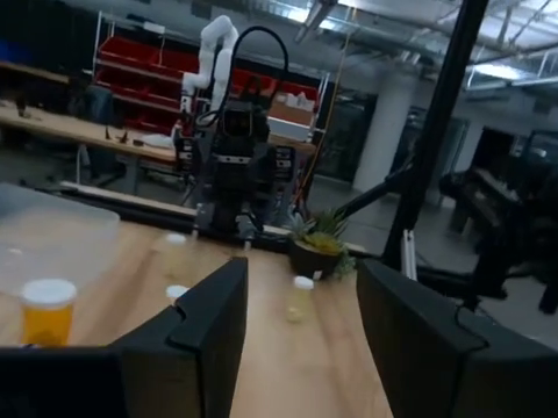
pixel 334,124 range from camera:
4.911 metres
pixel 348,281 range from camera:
0.709 metres
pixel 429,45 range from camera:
4.694 metres
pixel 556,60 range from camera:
4.545 metres
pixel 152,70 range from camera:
3.826 metres
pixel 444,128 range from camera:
0.720 metres
